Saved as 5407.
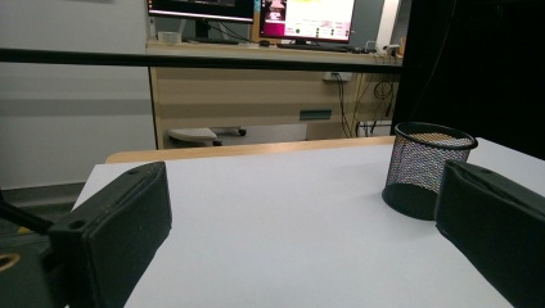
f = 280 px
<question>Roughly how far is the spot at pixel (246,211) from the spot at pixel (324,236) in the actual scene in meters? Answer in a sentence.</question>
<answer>The distance from the spot at pixel (246,211) to the spot at pixel (324,236) is 0.095 m.</answer>
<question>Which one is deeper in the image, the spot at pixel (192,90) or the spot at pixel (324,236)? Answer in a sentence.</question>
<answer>Of the spot at pixel (324,236) and the spot at pixel (192,90), the camera is farther from the spot at pixel (192,90).</answer>
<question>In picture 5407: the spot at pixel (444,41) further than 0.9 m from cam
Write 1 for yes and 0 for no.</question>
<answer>1</answer>
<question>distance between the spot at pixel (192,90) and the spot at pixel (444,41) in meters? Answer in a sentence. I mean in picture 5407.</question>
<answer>From the spot at pixel (192,90) to the spot at pixel (444,41) it is 1.242 m.</answer>
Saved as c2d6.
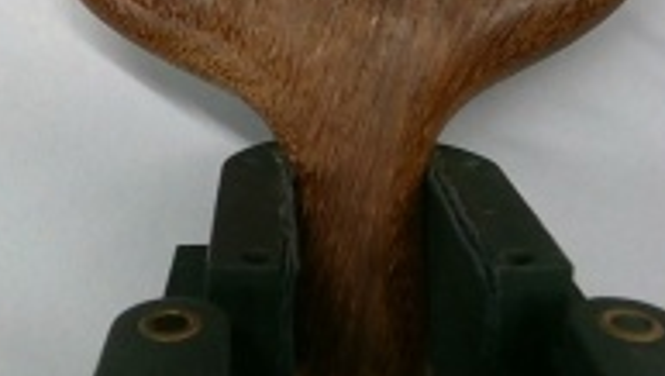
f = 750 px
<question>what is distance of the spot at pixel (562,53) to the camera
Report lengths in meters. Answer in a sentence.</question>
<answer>The distance from the camera to the spot at pixel (562,53) is 0.115 m.</answer>
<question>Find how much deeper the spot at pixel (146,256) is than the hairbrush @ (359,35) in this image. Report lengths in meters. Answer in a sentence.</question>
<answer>Behind the hairbrush @ (359,35), at a greater camera distance, sits the spot at pixel (146,256), by 0.031 m.</answer>
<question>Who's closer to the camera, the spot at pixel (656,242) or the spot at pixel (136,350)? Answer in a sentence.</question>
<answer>For the spot at pixel (656,242) versus the spot at pixel (136,350), closer to the camera is the spot at pixel (136,350).</answer>
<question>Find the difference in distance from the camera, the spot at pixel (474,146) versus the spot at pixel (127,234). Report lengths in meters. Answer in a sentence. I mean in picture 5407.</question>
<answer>The spot at pixel (474,146) sits deeper in the scene than the spot at pixel (127,234), by 0.239 m.</answer>
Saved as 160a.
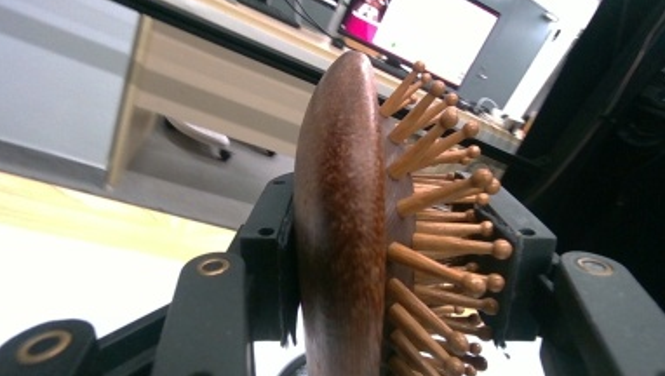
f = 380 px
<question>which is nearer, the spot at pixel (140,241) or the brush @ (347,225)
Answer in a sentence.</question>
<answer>Between the spot at pixel (140,241) and the brush @ (347,225), the one closer to the camera is the brush @ (347,225).</answer>
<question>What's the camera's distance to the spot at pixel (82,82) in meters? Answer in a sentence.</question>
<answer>The distance from the camera to the spot at pixel (82,82) comes out to 1.174 m.</answer>
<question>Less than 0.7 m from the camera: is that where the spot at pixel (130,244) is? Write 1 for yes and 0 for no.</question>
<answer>1</answer>
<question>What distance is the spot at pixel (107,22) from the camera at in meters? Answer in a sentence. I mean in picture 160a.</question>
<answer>Along the camera's viewing axis, the spot at pixel (107,22) is 1.105 m out.</answer>
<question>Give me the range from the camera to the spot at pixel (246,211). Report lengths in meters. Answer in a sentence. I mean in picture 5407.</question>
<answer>As far as I can tell, the spot at pixel (246,211) is 0.328 m from the camera.</answer>
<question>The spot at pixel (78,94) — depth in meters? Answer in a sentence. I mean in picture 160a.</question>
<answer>The spot at pixel (78,94) appears at a camera distance of 1.188 m.</answer>
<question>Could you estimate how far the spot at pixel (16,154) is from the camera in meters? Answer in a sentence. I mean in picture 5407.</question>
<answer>Relative to the camera, the spot at pixel (16,154) sits at a depth of 1.238 m.</answer>
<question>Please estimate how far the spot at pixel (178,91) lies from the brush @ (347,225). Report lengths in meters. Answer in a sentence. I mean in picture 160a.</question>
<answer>The spot at pixel (178,91) and the brush @ (347,225) sit about 1.342 m from each other.</answer>
